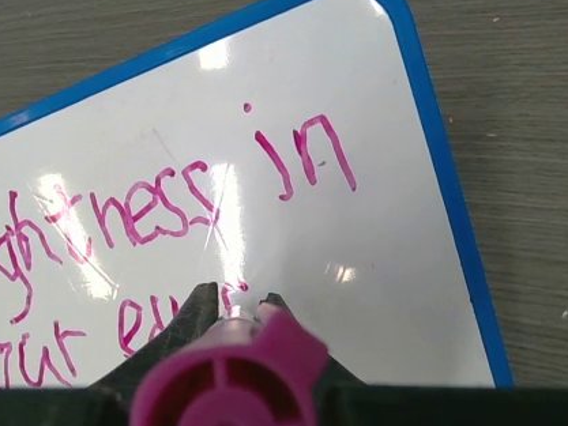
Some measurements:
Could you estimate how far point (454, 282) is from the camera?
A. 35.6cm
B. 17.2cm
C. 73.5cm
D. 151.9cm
B
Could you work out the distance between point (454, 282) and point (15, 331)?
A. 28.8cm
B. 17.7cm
B
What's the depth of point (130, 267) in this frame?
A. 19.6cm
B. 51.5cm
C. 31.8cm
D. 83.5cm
A
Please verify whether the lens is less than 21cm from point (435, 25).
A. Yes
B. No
B
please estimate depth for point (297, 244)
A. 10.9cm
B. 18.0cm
B
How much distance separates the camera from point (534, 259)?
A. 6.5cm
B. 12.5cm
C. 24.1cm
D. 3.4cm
C
